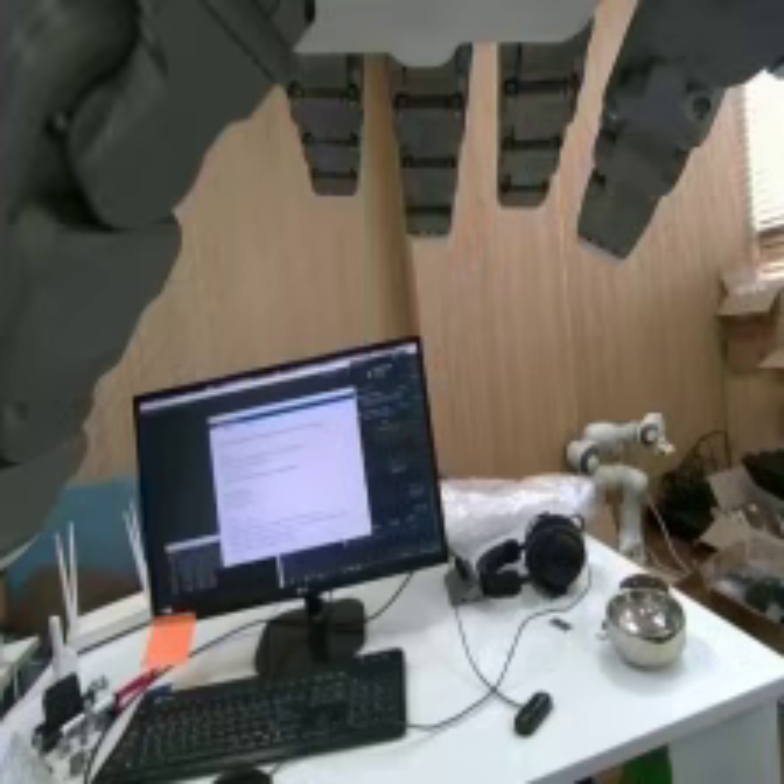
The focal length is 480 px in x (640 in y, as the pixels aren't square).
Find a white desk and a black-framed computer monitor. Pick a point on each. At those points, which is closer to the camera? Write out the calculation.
White desk: pixel (603, 708), depth ≈ 64.2 cm
Black-framed computer monitor: pixel (292, 481), depth ≈ 89.3 cm
Compare the depths: 64.2 < 89.3
Closer: white desk
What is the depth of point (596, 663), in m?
0.725
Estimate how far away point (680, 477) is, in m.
2.955
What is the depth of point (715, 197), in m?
3.020
